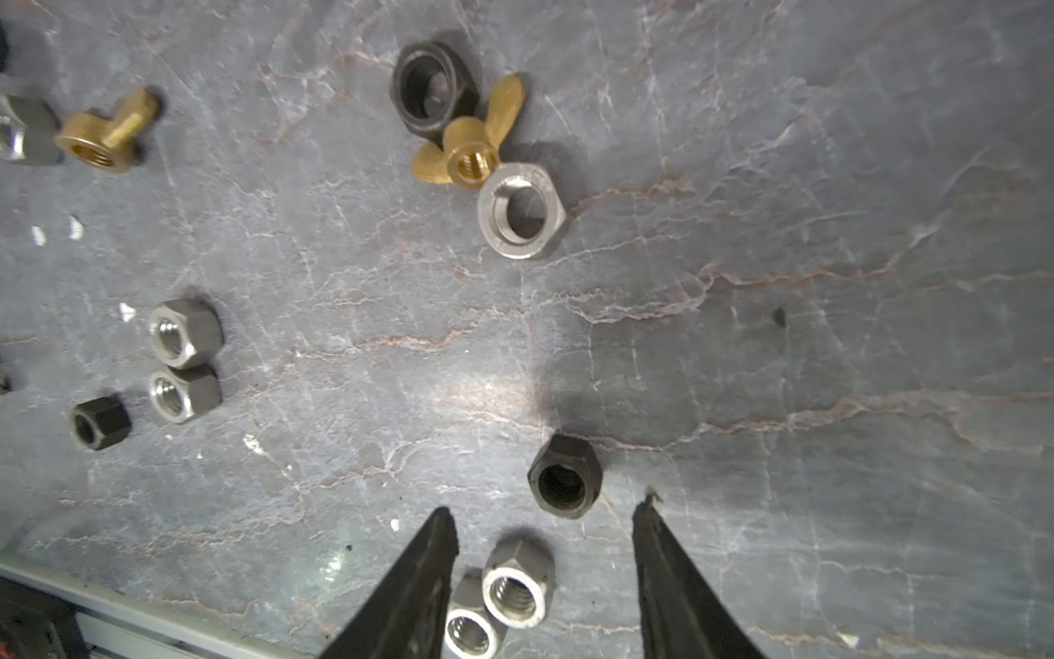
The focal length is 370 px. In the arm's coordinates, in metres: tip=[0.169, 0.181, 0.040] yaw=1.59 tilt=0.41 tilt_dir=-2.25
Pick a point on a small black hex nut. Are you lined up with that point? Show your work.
Small black hex nut: pixel (565, 476)
Spot straight below the gripper: (559, 472)
Offset right in the image ≈ 0.001 m
Offset up in the image ≈ -0.004 m
Image right, in the arm's axes = (cos(yaw), sin(yaw)) = (cos(1.59), sin(1.59)) = (-0.019, 1.000)
Image up, in the arm's axes = (-sin(yaw), cos(yaw)) = (-1.000, -0.019)
Move = offset right · image right + offset up · image up = 0.001 · (-0.019, 1.000) + (-0.004) · (-1.000, -0.019) = (0.004, 0.001) m
Goal = tip + move = (0.169, 0.181) + (0.004, 0.001) = (0.173, 0.182) m
Length of the move = √(0.004² + 0.001²) = 0.004 m
Lined up (within 0.02 m)? 0.004 < 0.02, so yes
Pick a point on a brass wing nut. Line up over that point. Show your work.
Brass wing nut: pixel (463, 163)
Spot straight below the gripper: (559, 472)
Offset right in the image ≈ -0.027 m
Offset up in the image ≈ 0.087 m
Image right, in the arm's axes = (cos(yaw), sin(yaw)) = (cos(1.59), sin(1.59)) = (-0.019, 1.000)
Image up, in the arm's axes = (-sin(yaw), cos(yaw)) = (-1.000, -0.019)
Move = offset right · image right + offset up · image up = -0.027 · (-0.019, 1.000) + 0.087 · (-1.000, -0.019) = (-0.086, -0.029) m
Goal = tip + move = (0.169, 0.181) + (-0.086, -0.029) = (0.083, 0.152) m
Length of the move = √((-0.086)² + (-0.029)²) = 0.091 m
Lined up already (within 0.02 m)? 0.091 ≥ 0.02, so no
